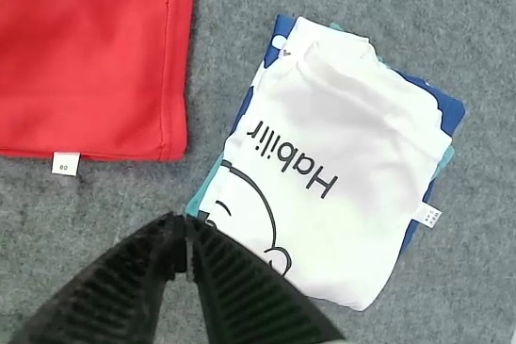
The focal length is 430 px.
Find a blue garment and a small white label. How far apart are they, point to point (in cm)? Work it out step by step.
Blue garment: pixel (451, 108), depth ≈ 34.5 cm
Small white label: pixel (64, 161), depth ≈ 26.7 cm
Difference in the image plane ≈ 28.7 cm
Depth difference = 34.5 − 26.7 = 7.8 cm
Total distance = √(difference in the image plane² + depth difference²) = √(28.7² + 7.8²) = 29.7 cm
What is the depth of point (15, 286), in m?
0.28
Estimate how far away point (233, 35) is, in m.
0.31
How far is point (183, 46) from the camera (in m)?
0.29
